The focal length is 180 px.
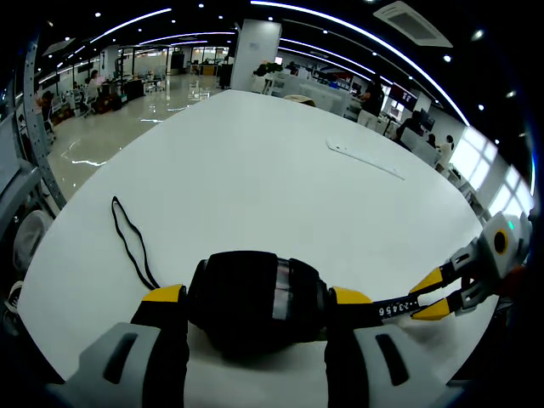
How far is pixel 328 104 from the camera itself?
40.82 inches

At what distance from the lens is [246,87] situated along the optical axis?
13.389ft

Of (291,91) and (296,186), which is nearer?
(296,186)

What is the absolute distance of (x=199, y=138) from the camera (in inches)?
13.33

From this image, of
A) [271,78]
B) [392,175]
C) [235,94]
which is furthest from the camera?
[271,78]

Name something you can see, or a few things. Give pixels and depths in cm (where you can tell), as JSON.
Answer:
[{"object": "black tape measure case", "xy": [255, 297], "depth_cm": 7.2}, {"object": "white power strip", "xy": [366, 157], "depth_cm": 46.8}, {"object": "blade", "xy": [396, 308]}]

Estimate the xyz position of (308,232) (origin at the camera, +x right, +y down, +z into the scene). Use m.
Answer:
(0.055, 0.033, 0.218)

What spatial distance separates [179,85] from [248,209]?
5676 mm

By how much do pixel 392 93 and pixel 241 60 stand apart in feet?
12.283

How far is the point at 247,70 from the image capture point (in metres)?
3.796

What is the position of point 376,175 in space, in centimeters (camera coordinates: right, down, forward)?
(29.0, -8.0, 39.6)

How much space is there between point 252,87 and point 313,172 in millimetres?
4551

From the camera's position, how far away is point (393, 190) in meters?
0.365

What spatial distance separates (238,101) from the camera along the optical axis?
634mm

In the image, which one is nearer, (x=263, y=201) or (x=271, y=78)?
(x=263, y=201)

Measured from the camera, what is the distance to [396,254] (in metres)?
0.217

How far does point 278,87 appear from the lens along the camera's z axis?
2237mm

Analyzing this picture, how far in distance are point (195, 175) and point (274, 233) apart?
0.147 m
